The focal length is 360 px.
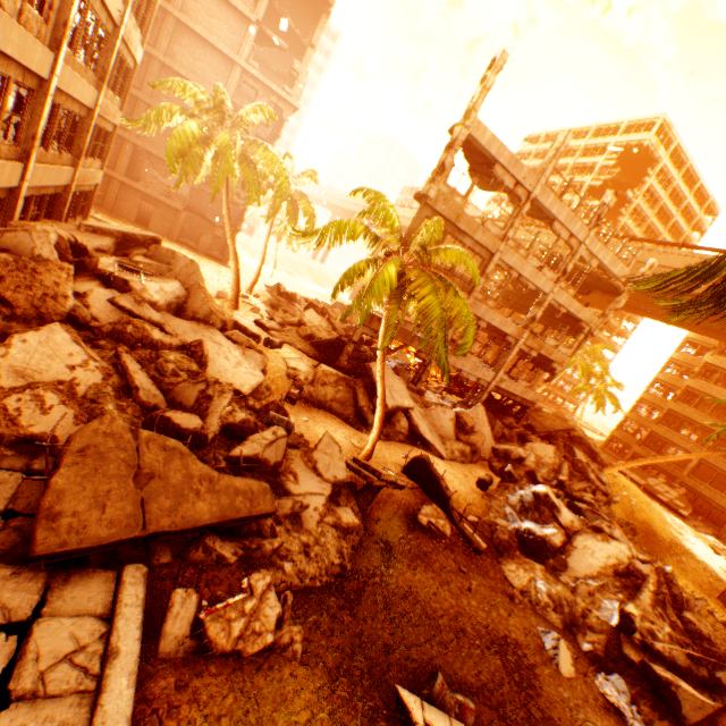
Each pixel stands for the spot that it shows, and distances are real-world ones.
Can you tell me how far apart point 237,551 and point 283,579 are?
1.18 metres

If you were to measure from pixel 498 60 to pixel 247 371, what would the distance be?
51.3 ft

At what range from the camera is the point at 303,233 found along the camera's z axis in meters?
10.8

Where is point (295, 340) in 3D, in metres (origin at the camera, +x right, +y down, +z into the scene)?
(-3.81, -1.25, 20.52)

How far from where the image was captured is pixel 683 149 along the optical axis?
5228cm

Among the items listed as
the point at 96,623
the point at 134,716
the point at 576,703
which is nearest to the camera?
the point at 134,716

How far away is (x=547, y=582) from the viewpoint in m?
11.1

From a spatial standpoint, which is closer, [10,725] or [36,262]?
[10,725]

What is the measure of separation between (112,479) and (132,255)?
11.4m

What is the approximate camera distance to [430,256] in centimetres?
1143

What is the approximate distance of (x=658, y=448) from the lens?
4003 centimetres

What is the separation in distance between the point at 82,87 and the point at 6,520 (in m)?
14.0

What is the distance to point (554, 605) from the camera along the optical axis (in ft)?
34.3

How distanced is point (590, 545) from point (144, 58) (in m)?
40.5

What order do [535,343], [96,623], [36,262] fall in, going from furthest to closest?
1. [535,343]
2. [36,262]
3. [96,623]

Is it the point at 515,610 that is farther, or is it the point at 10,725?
the point at 515,610

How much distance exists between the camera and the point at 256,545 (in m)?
7.18

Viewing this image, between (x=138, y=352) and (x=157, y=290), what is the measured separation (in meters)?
3.80

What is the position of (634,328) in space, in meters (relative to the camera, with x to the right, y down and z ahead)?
(49.58, -6.31, 66.25)

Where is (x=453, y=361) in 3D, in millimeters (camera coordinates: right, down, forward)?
(5035, -95, 20266)

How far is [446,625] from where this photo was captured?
8508 mm

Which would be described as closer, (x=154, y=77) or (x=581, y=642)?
(x=581, y=642)

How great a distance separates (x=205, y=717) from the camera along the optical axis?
4.46 metres
